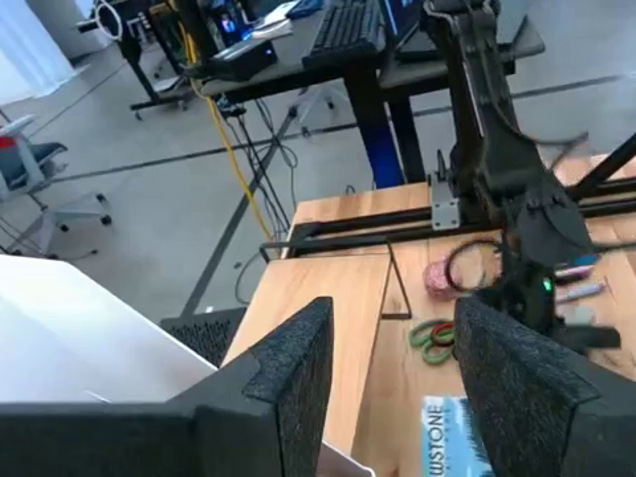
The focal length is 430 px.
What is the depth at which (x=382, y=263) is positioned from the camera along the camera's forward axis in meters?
0.61

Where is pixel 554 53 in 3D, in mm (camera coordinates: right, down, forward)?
(1609, -1260, 2770)

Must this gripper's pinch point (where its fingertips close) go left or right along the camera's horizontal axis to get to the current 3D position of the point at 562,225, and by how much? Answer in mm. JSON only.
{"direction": "right", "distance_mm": 225}

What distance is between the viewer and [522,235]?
1.331 ft

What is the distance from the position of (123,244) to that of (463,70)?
8.372ft

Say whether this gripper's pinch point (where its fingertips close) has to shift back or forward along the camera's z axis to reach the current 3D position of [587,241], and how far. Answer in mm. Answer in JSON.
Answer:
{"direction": "forward", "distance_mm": 294}

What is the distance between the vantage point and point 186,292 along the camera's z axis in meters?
2.13

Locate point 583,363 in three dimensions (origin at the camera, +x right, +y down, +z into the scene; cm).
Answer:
(4.4, 2.1, 6.6)

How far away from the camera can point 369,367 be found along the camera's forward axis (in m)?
0.49

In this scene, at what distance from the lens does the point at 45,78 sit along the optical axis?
486.5 centimetres

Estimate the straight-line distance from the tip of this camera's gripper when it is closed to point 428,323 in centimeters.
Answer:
59.2

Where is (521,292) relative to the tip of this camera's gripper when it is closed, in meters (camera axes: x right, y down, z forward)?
(0.189, 0.035, 0.315)

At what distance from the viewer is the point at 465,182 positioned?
27.26 inches

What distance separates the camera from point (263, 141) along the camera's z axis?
307.6 cm

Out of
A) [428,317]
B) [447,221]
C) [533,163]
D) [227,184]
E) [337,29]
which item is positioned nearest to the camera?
[533,163]

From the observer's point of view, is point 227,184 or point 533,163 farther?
point 227,184

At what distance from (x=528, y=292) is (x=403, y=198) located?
1.719 feet

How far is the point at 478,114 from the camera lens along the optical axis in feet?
1.54

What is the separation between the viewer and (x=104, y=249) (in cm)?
269.4

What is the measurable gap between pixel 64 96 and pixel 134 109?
4.165ft

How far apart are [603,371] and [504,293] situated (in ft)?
1.30

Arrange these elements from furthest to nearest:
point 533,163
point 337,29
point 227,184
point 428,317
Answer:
point 227,184 > point 337,29 > point 428,317 > point 533,163

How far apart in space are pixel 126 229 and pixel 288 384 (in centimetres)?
297.3

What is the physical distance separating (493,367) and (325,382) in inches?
1.37

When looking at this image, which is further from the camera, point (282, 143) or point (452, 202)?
point (282, 143)

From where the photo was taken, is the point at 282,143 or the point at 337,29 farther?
the point at 282,143

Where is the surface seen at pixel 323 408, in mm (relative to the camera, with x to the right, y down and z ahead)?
(1, 37, 92)
